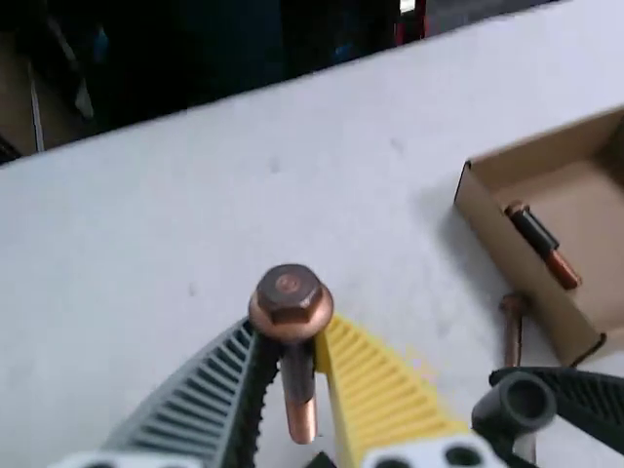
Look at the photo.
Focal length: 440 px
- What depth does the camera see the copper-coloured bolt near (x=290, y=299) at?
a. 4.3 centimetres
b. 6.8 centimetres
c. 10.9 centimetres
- c
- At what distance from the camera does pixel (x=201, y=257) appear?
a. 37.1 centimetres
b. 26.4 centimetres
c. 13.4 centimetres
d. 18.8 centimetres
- a
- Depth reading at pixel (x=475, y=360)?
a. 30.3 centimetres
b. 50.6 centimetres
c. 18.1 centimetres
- a
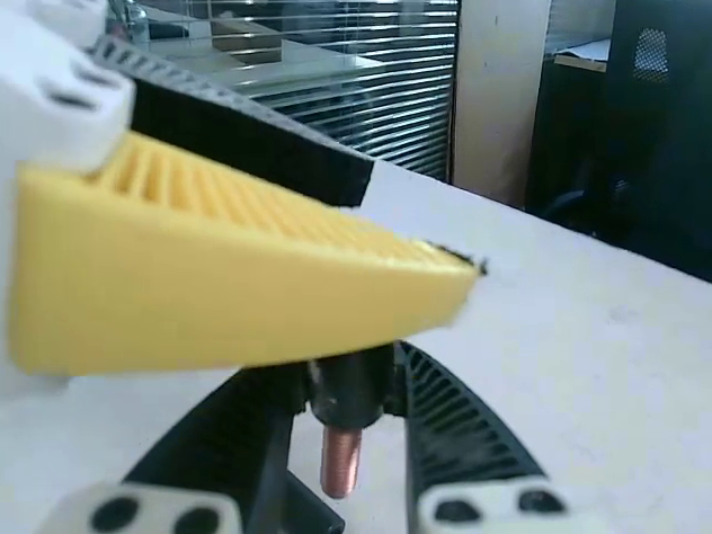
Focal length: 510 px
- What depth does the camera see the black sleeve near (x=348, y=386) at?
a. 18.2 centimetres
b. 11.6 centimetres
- b
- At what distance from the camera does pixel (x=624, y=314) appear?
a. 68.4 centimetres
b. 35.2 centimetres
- b
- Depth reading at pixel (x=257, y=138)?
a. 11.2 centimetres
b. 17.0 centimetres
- a
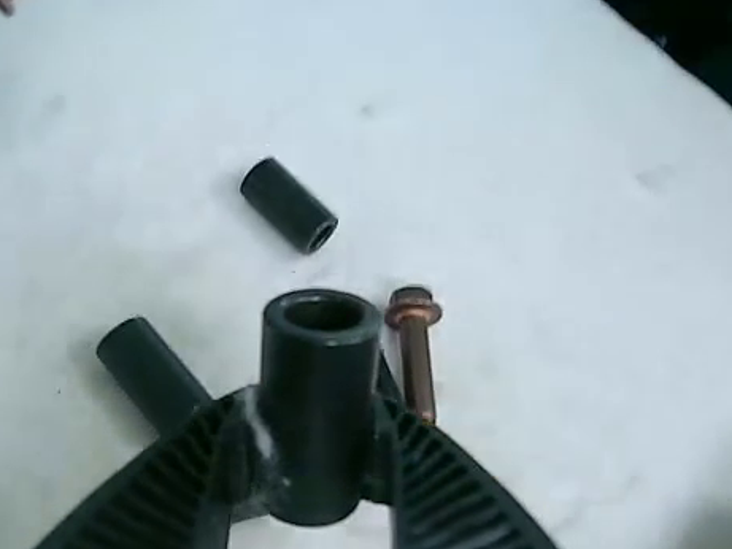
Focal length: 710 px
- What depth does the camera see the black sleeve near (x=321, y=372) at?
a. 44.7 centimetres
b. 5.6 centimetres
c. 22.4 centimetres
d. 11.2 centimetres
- d
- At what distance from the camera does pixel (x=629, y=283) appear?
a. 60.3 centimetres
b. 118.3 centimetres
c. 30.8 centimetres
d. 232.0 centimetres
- c
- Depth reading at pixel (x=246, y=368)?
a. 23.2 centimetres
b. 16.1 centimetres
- a
